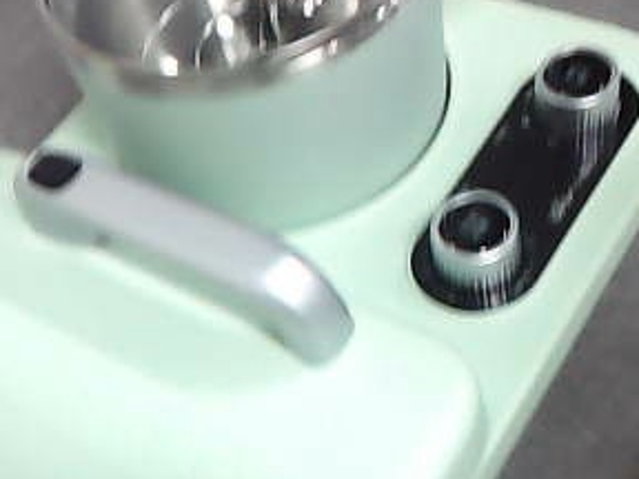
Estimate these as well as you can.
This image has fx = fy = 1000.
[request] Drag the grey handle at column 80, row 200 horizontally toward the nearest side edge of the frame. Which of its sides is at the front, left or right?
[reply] left
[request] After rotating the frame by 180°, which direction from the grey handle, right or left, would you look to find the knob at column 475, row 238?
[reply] left
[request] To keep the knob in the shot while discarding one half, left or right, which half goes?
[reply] left
